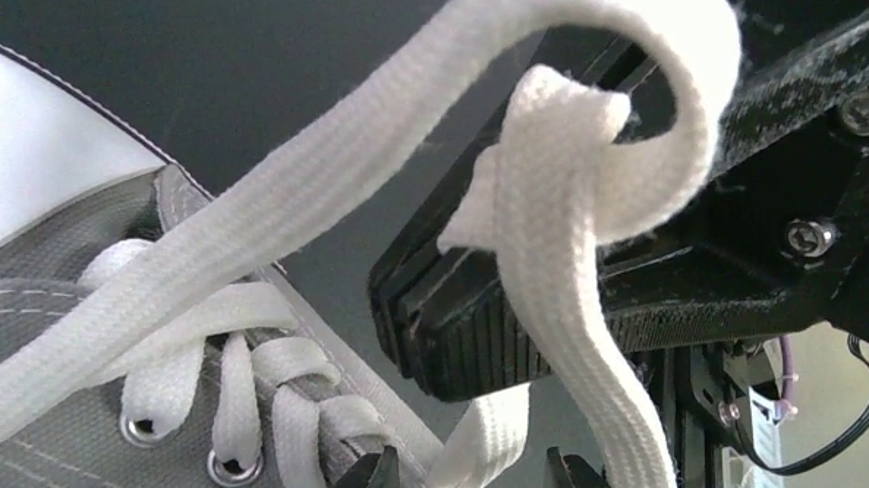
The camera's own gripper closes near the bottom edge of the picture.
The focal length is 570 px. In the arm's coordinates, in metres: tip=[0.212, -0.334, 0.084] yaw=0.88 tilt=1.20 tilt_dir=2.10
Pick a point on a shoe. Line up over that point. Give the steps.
Shoe: pixel (180, 403)
Going straight down, the gripper lands at: (470, 485)
Offset right in the image ≈ -0.042 m
Offset up in the image ≈ 0.010 m
Image right, in the arm's axes = (cos(yaw), sin(yaw)) = (cos(0.88), sin(0.88)) = (0.637, 0.771)
Image up, in the arm's axes = (-sin(yaw), cos(yaw)) = (-0.771, 0.637)
Move = offset right * image right + offset up * image up = -0.042 * (0.637, 0.771) + 0.010 * (-0.771, 0.637) = (-0.034, -0.026) m
New position = tip + move = (0.212, -0.334) + (-0.034, -0.026) = (0.178, -0.360) m
Distance to move = sqrt((-0.034)^2 + (-0.026)^2) = 0.043 m
Already lined up (within 0.02 m)? 0.043 >= 0.02, so no
